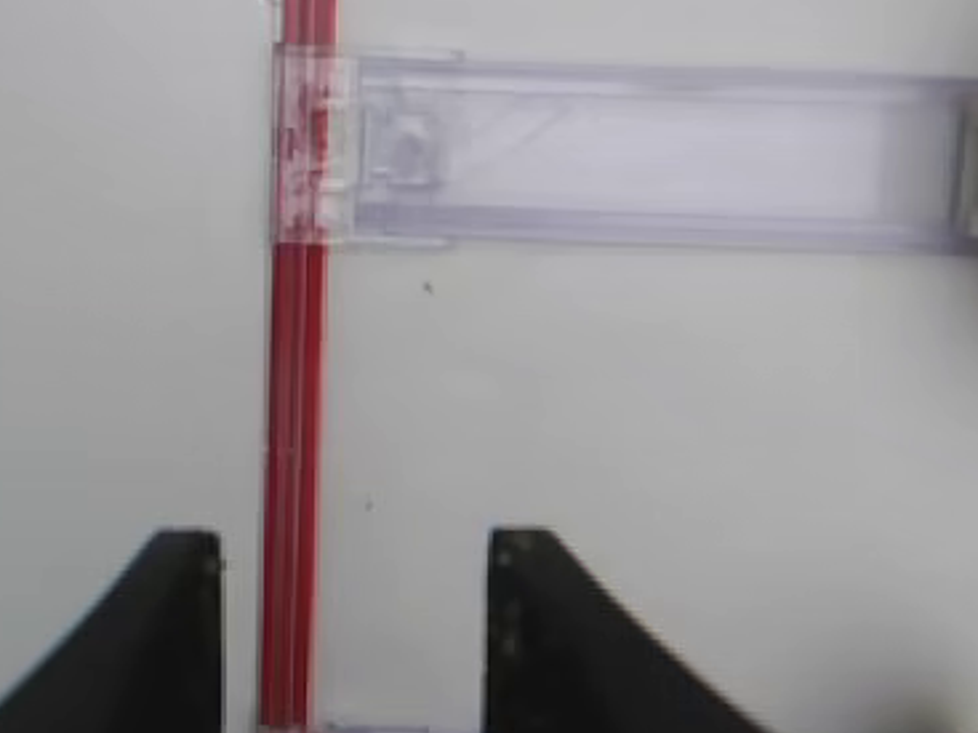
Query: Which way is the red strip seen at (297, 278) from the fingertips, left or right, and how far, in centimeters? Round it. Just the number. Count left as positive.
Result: 1
